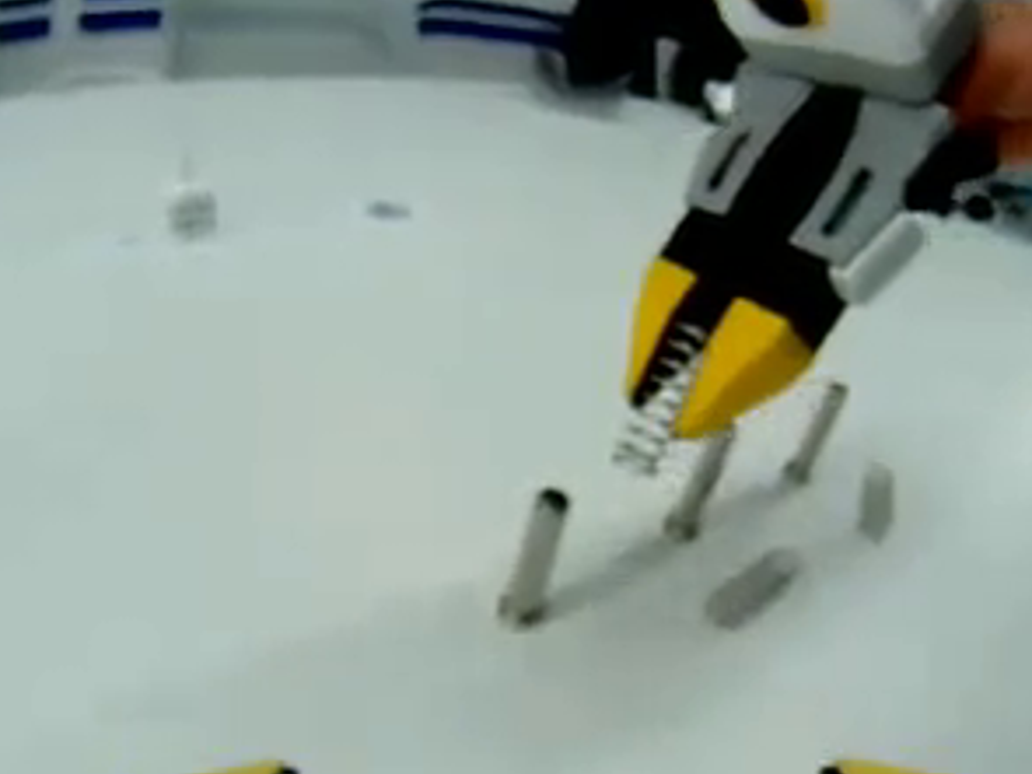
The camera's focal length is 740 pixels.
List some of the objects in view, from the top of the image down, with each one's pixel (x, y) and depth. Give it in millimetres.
metal cylinder: [900, 239]; 195 mm
metal cylinder: [876, 513]; 368 mm
metal cylinder: [683, 520]; 326 mm
metal cylinder: [743, 597]; 297 mm
metal cylinder: [522, 604]; 262 mm

